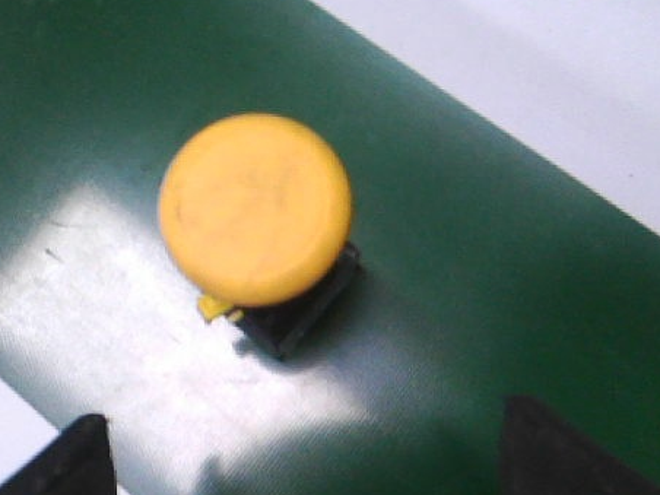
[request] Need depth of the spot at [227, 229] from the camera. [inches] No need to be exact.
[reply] around 5 inches
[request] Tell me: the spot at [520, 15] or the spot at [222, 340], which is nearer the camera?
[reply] the spot at [222, 340]
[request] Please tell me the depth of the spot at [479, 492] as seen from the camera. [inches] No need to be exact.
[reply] around 8 inches
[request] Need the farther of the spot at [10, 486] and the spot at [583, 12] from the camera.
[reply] the spot at [583, 12]
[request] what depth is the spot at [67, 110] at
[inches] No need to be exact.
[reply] around 9 inches
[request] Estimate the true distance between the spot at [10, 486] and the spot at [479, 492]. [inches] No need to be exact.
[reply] around 5 inches
